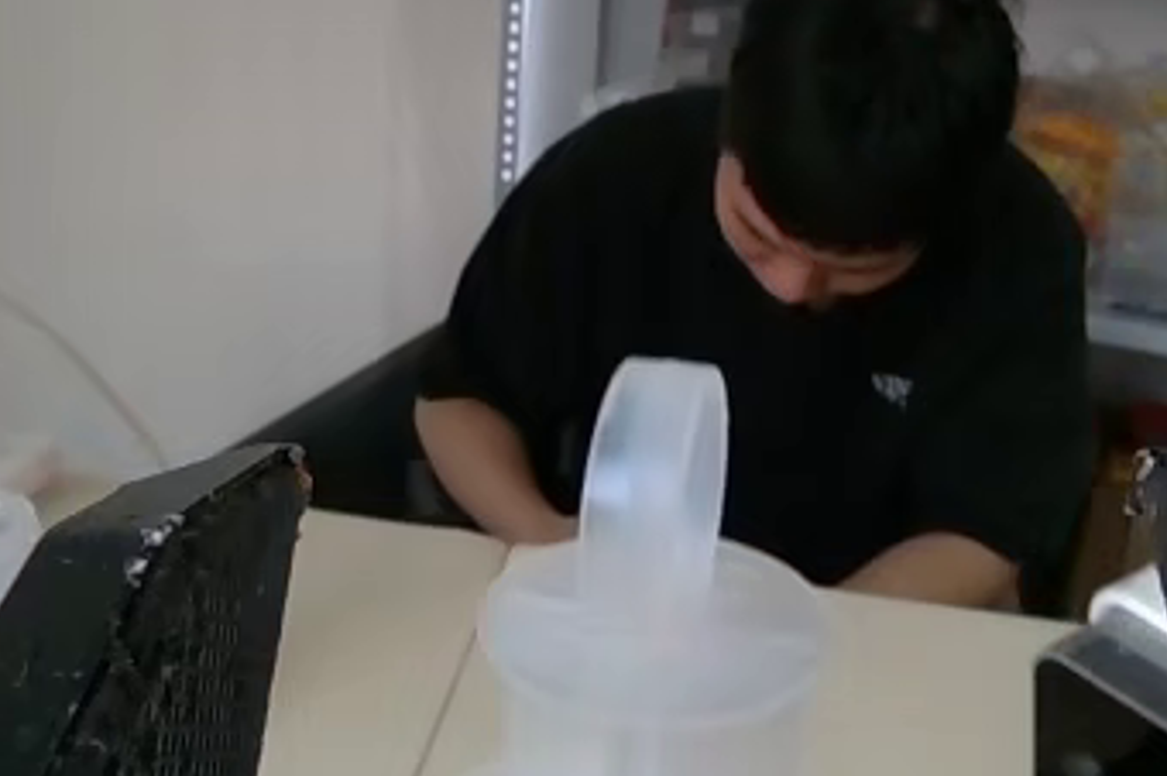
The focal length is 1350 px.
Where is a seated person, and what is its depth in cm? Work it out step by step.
Position in the image: (873, 314)
Endpoints: (499, 209), (1087, 291)
Size in the image = √((1087 - 499)² + (291 - 209)²) = 594 px
Real size ≈ 44.2 cm
Depth = focal length · real size / size in the image = 1350 · 44.2 / 594 = 100.5 cm
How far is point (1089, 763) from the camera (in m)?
0.202
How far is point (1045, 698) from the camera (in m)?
0.209
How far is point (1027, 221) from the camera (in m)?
0.969
